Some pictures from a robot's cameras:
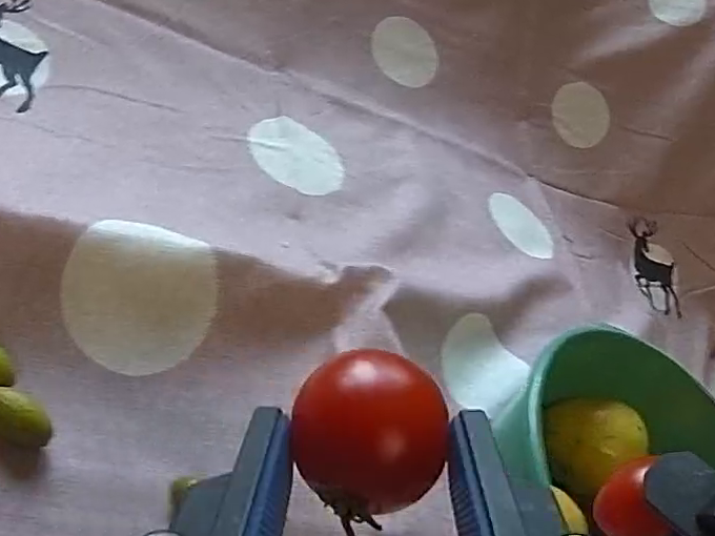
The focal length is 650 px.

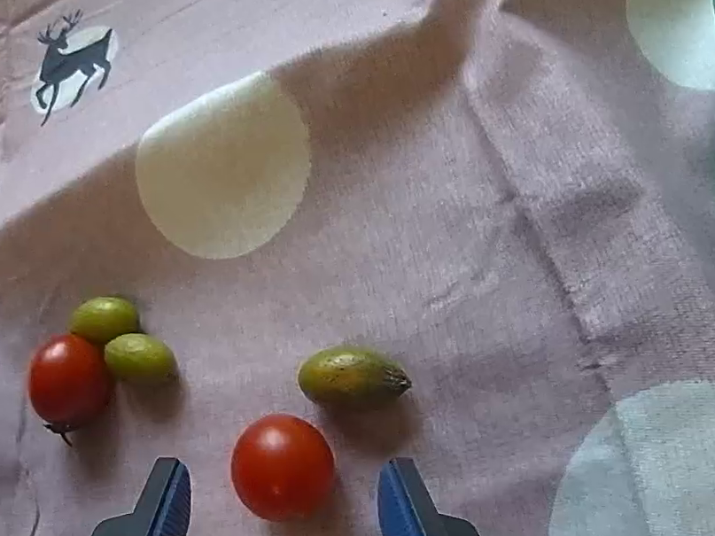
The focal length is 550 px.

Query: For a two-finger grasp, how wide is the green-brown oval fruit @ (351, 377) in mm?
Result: About 17 mm
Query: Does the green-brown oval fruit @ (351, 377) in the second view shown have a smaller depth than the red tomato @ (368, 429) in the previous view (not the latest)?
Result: No
